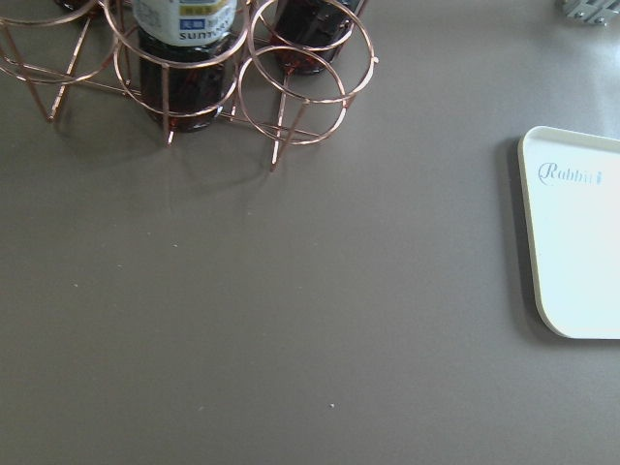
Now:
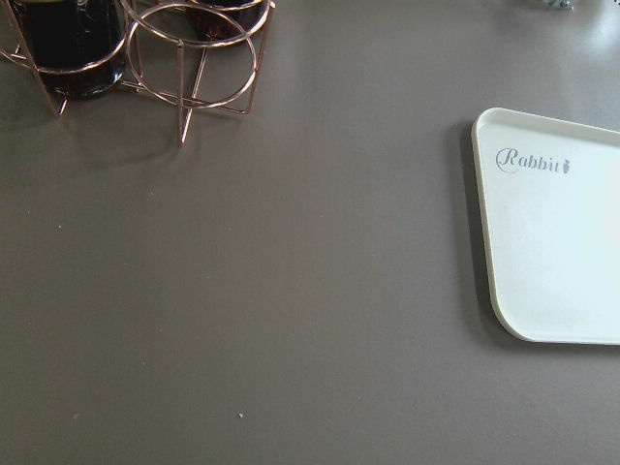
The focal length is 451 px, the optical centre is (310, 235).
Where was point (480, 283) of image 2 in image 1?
[526, 287]
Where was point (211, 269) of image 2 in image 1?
[303, 280]
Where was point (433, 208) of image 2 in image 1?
[485, 220]
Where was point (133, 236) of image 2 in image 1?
[237, 252]
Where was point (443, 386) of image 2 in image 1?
[496, 376]
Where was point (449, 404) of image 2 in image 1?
[502, 392]
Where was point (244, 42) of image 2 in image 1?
[317, 69]
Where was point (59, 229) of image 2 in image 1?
[176, 247]
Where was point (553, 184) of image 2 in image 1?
[588, 195]
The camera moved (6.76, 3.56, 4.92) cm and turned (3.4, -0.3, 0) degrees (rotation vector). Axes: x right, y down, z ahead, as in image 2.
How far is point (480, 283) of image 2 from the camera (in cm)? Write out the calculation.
Match in image 1: (526, 287)
Lens distortion: small
Corrected for the turn = (526, 287) rotated by (-3.4, 0.3, 0) degrees = (531, 315)
Shift in x = 531 - 480 = 51 px
Pixels from centre = 531 - 310 = 221 px
Depth = (focal length * move right - pixels from centre * move ahead) / shift = (451 * 6.76 - 221 * 4.92) / 51 = (3048.76 - 1087.32) / 51 = 1961.44 / 51 = 38.5 cm
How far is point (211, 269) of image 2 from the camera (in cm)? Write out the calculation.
Match in image 1: (303, 280)
Lens distortion: small
Corrected for the turn = (303, 280) rotated by (-3.4, 0.3, 0) degrees = (305, 307)
Shift in x = 305 - 211 = 94 px
Pixels from centre = 305 - 310 = -5 px
Depth = (focal length * move right - pixels from centre * move ahead) / shift = (451 * 6.76 - (-5) * 4.92) / 94 = (3048.76 - (-24.6)) / 94 = 3073.36 / 94 = 32.7 cm
